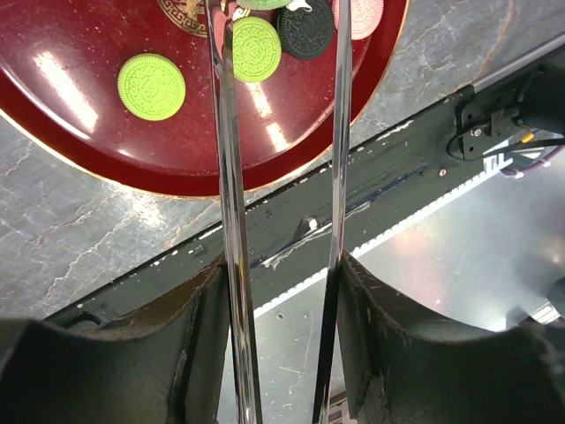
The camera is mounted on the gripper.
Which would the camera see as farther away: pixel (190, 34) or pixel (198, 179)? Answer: pixel (198, 179)
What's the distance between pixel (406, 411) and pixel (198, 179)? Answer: around 25.0 cm
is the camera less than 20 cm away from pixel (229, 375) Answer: no
